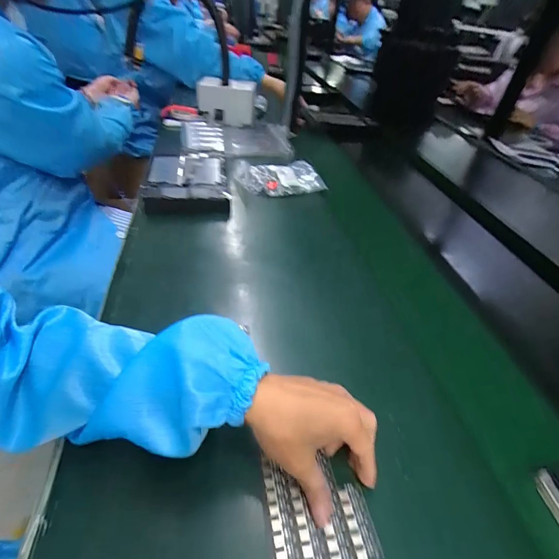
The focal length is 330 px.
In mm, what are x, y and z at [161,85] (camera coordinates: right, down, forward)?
(-443, -725, 1248)

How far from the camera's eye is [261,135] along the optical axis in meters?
0.875

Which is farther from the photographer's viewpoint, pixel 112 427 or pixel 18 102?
pixel 18 102

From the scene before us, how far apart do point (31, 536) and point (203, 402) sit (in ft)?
0.556

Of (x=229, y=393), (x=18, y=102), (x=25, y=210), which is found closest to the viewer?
(x=229, y=393)

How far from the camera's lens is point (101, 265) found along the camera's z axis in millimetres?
699

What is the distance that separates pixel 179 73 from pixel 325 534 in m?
1.336

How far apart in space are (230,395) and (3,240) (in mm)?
633

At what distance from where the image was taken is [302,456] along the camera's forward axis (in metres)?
0.249

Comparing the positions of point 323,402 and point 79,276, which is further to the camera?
point 79,276

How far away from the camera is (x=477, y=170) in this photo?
1.135m

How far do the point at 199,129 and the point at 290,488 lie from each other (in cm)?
95.6

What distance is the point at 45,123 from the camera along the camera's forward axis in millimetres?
576

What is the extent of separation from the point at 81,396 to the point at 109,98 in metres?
0.868

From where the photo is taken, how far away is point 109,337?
0.905 ft

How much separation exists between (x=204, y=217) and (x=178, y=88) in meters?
0.865

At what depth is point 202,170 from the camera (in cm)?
68.7

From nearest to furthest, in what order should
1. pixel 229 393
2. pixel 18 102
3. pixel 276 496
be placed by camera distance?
pixel 229 393 < pixel 276 496 < pixel 18 102

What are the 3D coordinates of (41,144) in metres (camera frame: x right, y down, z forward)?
(-0.426, -0.243, 0.599)

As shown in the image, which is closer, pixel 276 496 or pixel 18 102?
pixel 276 496

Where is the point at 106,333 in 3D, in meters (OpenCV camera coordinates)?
(-0.144, 0.045, 0.279)

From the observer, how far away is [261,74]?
1.097 m

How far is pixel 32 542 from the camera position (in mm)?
247
